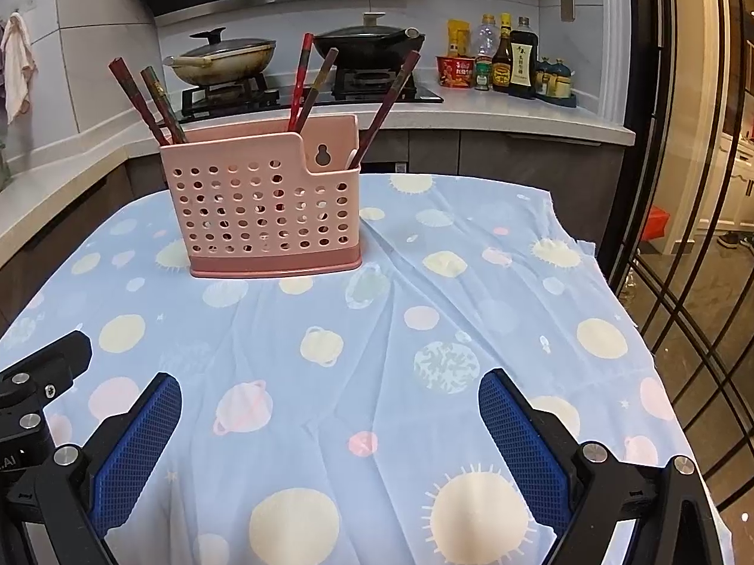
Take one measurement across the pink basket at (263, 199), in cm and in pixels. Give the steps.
True size ≈ 16.0 cm
Edge pixels: (257, 120), (270, 276)
Size in the image = √((270 − 257)² + (276 − 120)²) = 157 px
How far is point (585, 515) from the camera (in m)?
0.041
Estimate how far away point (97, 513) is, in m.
0.050
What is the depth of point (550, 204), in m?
0.478
